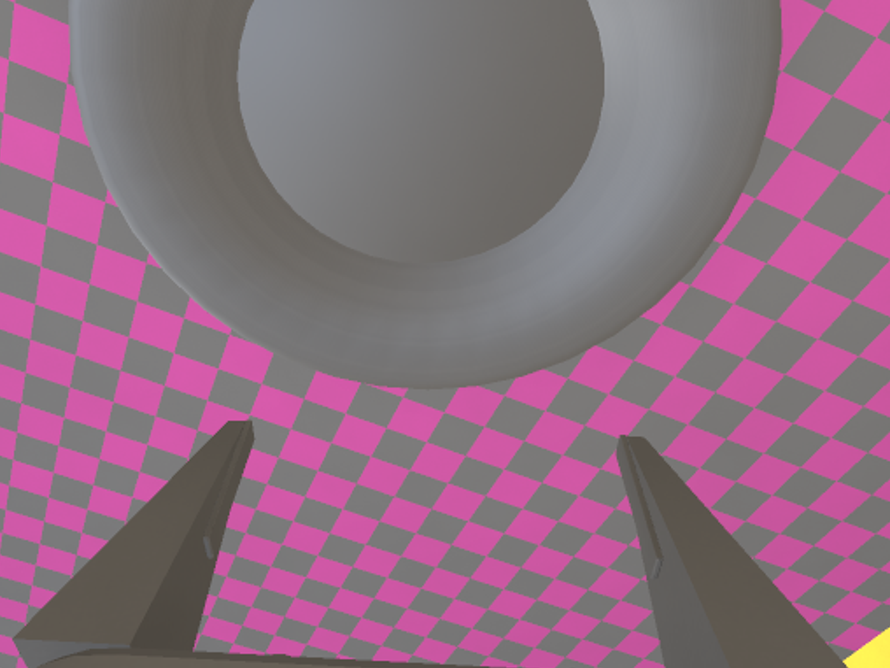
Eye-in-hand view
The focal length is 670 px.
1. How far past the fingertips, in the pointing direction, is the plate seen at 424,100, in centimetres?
8.8 centimetres
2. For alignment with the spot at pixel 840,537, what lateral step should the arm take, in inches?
6.5 inches right
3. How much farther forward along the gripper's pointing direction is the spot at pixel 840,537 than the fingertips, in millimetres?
88 millimetres
